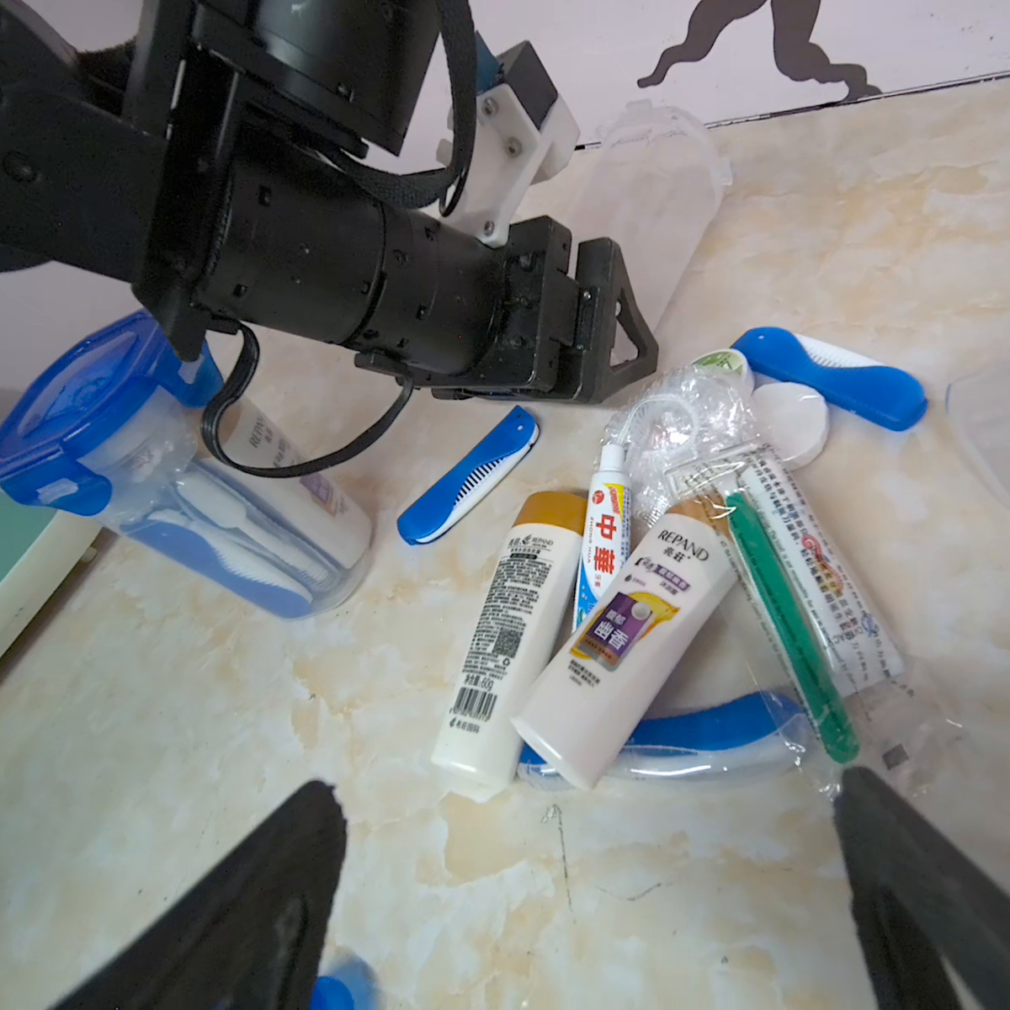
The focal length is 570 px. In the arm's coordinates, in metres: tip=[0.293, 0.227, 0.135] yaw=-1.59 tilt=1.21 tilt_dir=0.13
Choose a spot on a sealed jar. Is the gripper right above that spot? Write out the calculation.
Sealed jar: at (341, 523)
Spot straight below the gripper: (726, 909)
Gap right in the picture ~ -0.179 m
Gap up in the picture ~ 0.165 m
Picture right, in the arm's axes = (cos(yaw), sin(yaw)) = (cos(-1.59), sin(-1.59)) = (-0.019, -1.000)
Picture up, in the arm's axes = (-sin(yaw), cos(yaw)) = (1.000, -0.019)
Move = gap right * picture right + gap up * picture up = -0.179 * (-0.019, -1.000) + 0.165 * (1.000, -0.019) = (0.168, 0.176) m
Goal = tip + move = (0.293, 0.227) + (0.168, 0.176) = (0.461, 0.403) m
Length of the move = sqrt(0.168**2 + 0.176**2) = 0.243 m
Lined up (within 0.02 m)? 0.243 >= 0.02, so no
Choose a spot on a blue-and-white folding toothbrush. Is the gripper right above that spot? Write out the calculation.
Blue-and-white folding toothbrush: at (471, 477)
Spot straight below the gripper: (726, 909)
Gap right in the picture ~ -0.114 m
Gap up in the picture ~ 0.193 m
Picture right, in the arm's axes = (cos(yaw), sin(yaw)) = (cos(-1.59), sin(-1.59)) = (-0.019, -1.000)
Picture up, in the arm's axes = (-sin(yaw), cos(yaw)) = (1.000, -0.019)
Move = gap right * picture right + gap up * picture up = -0.114 * (-0.019, -1.000) + 0.193 * (1.000, -0.019) = (0.195, 0.110) m
Goal = tip + move = (0.293, 0.227) + (0.195, 0.110) = (0.488, 0.337) m
Length of the move = sqrt(0.195**2 + 0.110**2) = 0.224 m
Lined up (within 0.02 m)? 0.224 >= 0.02, so no
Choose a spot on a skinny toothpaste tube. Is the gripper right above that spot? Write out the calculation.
Skinny toothpaste tube: at (606, 540)
Spot straight below the gripper: (726, 909)
Gap right in the picture ~ -0.030 m
Gap up in the picture ~ 0.124 m
Picture right, in the arm's axes = (cos(yaw), sin(yaw)) = (cos(-1.59), sin(-1.59)) = (-0.019, -1.000)
Picture up, in the arm's axes = (-sin(yaw), cos(yaw)) = (1.000, -0.019)
Move = gap right * picture right + gap up * picture up = -0.030 * (-0.019, -1.000) + 0.124 * (1.000, -0.019) = (0.125, 0.028) m
Goal = tip + move = (0.293, 0.227) + (0.125, 0.028) = (0.418, 0.255) m
Length of the move = sqrt(0.125**2 + 0.028**2) = 0.128 m
Lined up (within 0.02 m)? 0.128 >= 0.02, so no
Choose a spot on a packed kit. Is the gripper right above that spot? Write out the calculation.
Packed kit: at (257, 553)
Spot straight below the gripper: (726, 909)
Gap right in the picture ~ -0.197 m
Gap up in the picture ~ 0.133 m
Picture right, in the arm's axes = (cos(yaw), sin(yaw)) = (cos(-1.59), sin(-1.59)) = (-0.019, -1.000)
Picture up, in the arm's axes = (-sin(yaw), cos(yaw)) = (1.000, -0.019)
Move = gap right * picture right + gap up * picture up = -0.197 * (-0.019, -1.000) + 0.133 * (1.000, -0.019) = (0.137, 0.194) m
Goal = tip + move = (0.293, 0.227) + (0.137, 0.194) = (0.430, 0.421) m
Length of the move = sqrt(0.137**2 + 0.194**2) = 0.237 m
Lined up (within 0.02 m)? 0.237 >= 0.02, so no
